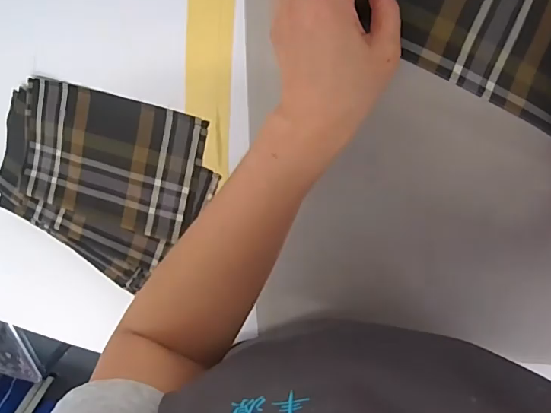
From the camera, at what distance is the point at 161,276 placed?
30.9 centimetres

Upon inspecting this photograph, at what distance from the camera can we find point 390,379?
239 millimetres

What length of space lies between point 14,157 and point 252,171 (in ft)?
0.97

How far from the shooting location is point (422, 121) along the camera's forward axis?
0.35 m

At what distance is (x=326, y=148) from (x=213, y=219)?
86 mm

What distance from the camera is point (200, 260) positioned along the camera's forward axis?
299mm

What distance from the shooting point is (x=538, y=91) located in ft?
1.00

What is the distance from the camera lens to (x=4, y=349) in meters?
1.13

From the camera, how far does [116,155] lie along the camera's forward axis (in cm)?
41.6

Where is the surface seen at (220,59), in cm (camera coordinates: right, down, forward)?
(-4.4, -11.7, 35.9)

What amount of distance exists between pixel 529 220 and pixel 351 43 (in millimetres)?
231

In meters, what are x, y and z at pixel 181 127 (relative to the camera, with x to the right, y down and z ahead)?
(-0.081, -0.068, 0.396)

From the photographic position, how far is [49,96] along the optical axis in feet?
1.34

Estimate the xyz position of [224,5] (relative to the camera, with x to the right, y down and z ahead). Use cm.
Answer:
(-4.0, -15.6, 33.8)

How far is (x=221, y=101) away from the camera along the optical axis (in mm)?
378
